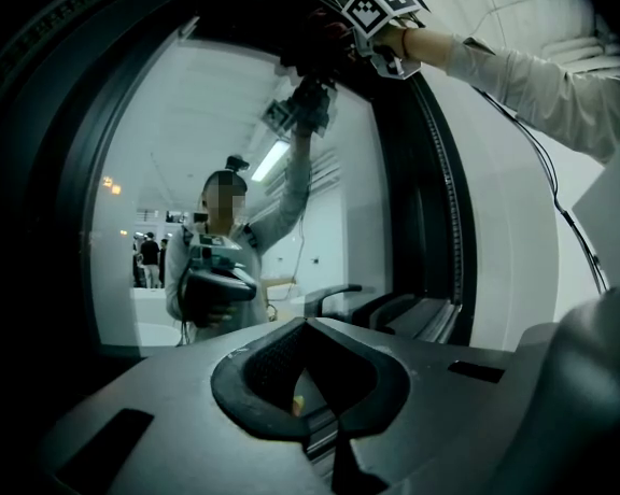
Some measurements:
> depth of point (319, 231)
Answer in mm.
Point (319, 231) sits about 3184 mm away.
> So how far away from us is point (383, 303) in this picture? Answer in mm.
Maybe 178 mm.
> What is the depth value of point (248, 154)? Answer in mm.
It's roughly 2050 mm from the lens.
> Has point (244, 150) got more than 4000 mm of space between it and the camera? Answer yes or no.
no
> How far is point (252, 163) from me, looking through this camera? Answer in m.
2.299 m from the camera.
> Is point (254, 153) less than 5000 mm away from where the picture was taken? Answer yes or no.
yes
